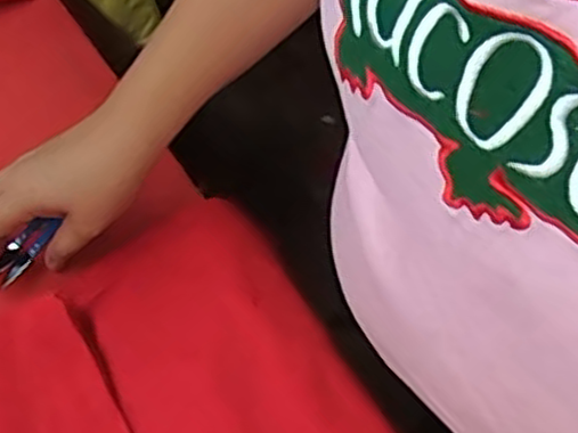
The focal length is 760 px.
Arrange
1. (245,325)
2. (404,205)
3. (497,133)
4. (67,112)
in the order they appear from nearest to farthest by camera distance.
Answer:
(497,133) < (404,205) < (245,325) < (67,112)

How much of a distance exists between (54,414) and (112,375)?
0.146ft

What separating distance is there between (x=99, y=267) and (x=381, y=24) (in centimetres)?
35.1

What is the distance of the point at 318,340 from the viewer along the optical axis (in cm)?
52.8

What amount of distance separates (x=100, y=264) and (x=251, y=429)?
0.163 m

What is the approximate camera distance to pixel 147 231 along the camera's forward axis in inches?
22.33

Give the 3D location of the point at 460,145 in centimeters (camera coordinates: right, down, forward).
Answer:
(5.3, -2.2, 24.8)

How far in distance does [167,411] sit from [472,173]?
1.013 ft

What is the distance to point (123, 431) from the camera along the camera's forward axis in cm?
47.8

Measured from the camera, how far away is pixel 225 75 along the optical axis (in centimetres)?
50.5

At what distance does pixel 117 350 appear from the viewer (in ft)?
1.664

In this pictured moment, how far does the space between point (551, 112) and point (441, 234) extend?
0.075 meters

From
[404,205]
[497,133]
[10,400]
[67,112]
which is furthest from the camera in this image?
[67,112]

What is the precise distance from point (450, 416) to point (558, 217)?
0.636 ft

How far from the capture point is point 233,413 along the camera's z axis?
1.616 ft

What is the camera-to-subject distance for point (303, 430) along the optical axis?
19.46 inches

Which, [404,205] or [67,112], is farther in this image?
[67,112]

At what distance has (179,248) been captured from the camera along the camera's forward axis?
0.559 m

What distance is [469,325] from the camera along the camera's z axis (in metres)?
0.313

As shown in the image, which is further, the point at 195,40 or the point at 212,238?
the point at 212,238

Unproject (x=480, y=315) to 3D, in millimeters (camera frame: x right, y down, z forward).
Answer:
(71, 37, 300)

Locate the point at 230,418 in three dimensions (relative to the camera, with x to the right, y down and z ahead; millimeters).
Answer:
(-38, 130, 491)

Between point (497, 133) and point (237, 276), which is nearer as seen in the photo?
point (497, 133)
